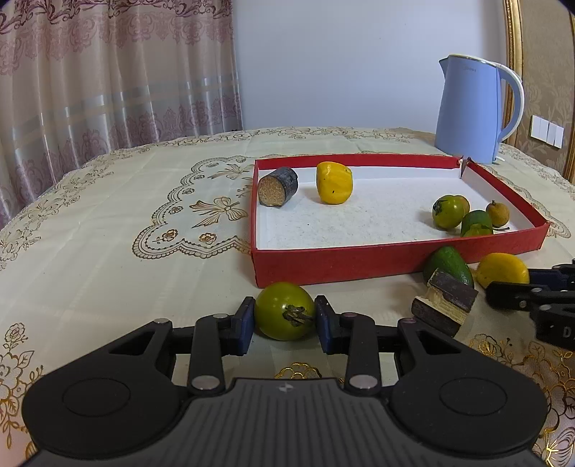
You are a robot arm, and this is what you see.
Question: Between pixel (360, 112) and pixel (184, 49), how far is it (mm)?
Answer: Taking depth into account, pixel (184, 49) and pixel (360, 112) are 834 mm apart.

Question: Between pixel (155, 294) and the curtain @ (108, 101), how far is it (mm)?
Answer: Taking depth into account, the curtain @ (108, 101) and pixel (155, 294) are 850 mm apart.

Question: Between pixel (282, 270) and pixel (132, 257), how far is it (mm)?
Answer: Taking depth into account, pixel (132, 257) and pixel (282, 270) are 148 mm apart.

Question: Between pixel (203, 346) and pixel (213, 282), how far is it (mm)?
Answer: Taking depth into account, pixel (213, 282) and pixel (203, 346) are 119 mm apart.

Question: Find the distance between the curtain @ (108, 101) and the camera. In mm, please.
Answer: The curtain @ (108, 101) appears at a camera distance of 665 mm.

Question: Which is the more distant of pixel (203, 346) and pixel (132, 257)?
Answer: Of pixel (203, 346) and pixel (132, 257), the one farther from the camera is pixel (132, 257).

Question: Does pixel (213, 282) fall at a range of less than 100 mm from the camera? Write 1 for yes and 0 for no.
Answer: 0

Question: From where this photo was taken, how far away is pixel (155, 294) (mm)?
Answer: Pixel (155, 294) sits 184 mm from the camera.

